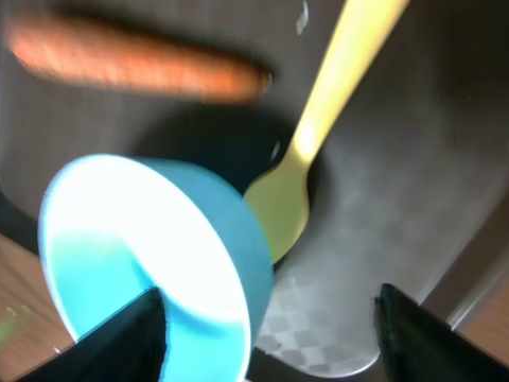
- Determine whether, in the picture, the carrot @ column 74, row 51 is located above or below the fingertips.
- above
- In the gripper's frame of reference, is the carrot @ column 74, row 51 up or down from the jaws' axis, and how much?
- up 6.3 cm
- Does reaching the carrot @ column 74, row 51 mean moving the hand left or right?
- left
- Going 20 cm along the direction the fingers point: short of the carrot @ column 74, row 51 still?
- no
